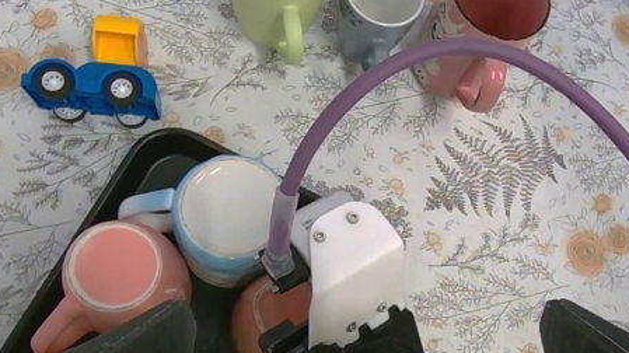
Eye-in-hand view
Q: Which direction, right or left, would a robot push the blue toy car to get it to the small pink mug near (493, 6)?
A: Right.
Q: If the blue toy car is your reference, is the small pink mug up or down in this image?
A: Up.
